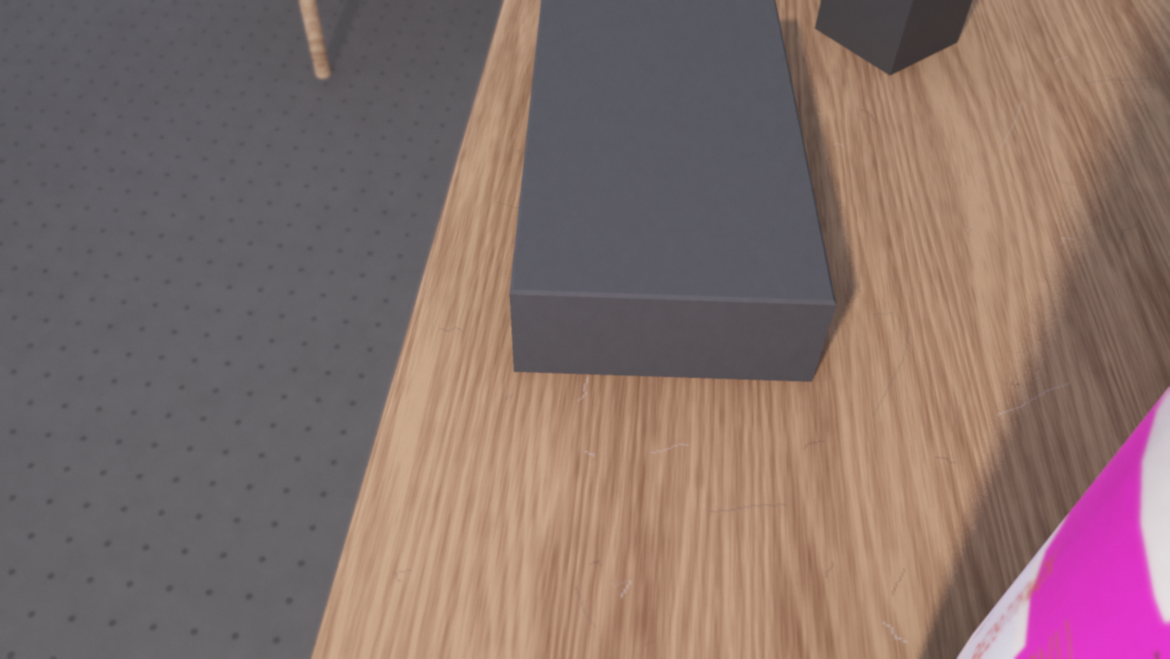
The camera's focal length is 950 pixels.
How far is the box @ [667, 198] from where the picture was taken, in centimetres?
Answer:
24.3 cm
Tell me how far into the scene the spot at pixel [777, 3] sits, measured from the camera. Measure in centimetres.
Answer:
36.5 cm
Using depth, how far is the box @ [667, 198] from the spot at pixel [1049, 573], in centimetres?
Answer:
14.7 cm
